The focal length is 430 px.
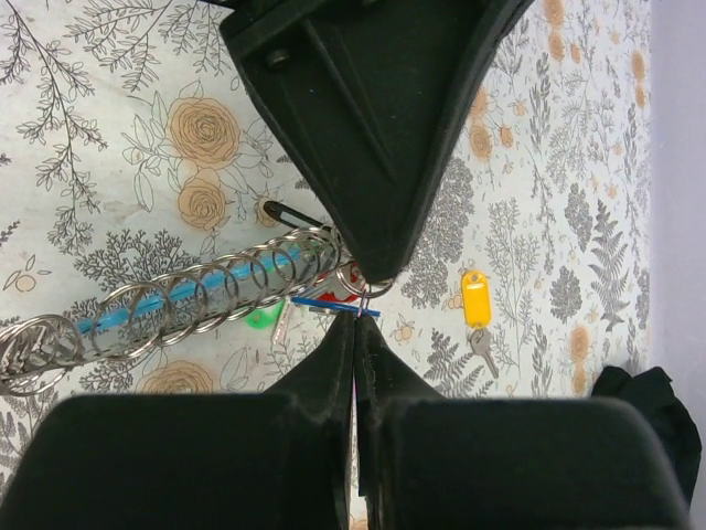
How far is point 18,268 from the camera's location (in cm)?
19.1

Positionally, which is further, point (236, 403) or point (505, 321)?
point (505, 321)

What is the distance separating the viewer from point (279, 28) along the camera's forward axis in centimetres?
10.4

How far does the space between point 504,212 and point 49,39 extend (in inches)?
13.51

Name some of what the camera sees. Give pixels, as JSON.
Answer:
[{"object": "thin light-blue-strapped metal keyring", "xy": [211, 289]}]

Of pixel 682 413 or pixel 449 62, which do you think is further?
pixel 682 413

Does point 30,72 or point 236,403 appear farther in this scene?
point 30,72

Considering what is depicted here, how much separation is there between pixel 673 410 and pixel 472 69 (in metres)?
0.541

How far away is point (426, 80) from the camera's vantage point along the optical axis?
4.33 inches

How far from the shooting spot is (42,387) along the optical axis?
0.629ft

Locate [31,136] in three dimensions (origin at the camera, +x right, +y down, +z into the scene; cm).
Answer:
(-14.9, -6.1, 19.5)

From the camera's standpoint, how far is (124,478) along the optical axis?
1.21 inches

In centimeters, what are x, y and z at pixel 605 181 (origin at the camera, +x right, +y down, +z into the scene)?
(29.2, -10.4, 50.4)

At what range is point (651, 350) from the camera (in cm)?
57.1

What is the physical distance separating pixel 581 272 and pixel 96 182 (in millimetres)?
457

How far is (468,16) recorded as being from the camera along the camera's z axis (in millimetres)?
101

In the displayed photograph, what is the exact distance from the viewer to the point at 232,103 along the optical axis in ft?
0.817

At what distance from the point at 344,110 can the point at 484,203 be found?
284mm
